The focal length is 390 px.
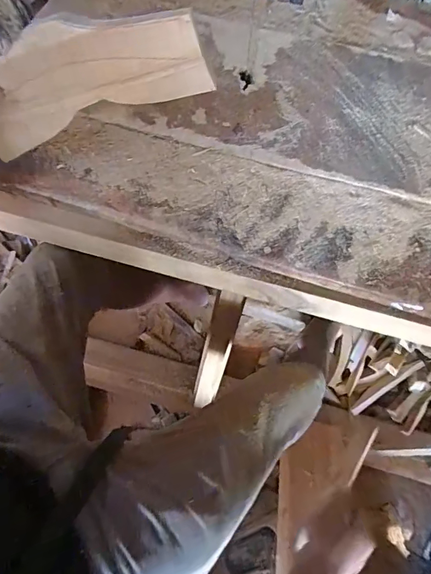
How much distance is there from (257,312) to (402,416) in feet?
1.54

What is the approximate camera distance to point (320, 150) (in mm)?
447

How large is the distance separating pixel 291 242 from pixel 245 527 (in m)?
0.87

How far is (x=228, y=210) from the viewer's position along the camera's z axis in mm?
428

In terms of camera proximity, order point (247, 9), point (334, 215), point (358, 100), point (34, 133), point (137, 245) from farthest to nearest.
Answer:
point (137, 245) → point (247, 9) → point (358, 100) → point (334, 215) → point (34, 133)

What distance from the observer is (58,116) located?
365mm

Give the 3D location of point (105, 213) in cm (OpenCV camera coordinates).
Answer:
(-12.3, -8.6, 42.9)

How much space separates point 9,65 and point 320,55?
0.40 m

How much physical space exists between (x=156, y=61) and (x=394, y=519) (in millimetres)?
1189

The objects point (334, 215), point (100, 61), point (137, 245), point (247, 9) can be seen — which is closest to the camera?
point (100, 61)

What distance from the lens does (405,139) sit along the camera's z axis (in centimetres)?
45.6

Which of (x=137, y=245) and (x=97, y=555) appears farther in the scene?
(x=137, y=245)

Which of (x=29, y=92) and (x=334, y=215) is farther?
(x=334, y=215)

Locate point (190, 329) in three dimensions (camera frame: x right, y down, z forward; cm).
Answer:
(-7.1, 11.6, 117.3)

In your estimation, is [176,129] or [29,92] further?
[176,129]

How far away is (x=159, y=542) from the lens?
48.3cm

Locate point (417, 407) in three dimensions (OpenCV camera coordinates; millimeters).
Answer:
(550, 318, 1080)

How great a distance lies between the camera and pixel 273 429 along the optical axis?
564 mm

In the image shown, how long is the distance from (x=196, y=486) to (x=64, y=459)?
0.17 m

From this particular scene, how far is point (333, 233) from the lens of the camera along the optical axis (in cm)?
42.2

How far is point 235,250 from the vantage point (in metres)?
0.42

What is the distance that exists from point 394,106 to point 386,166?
101mm

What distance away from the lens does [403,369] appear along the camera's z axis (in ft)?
3.44
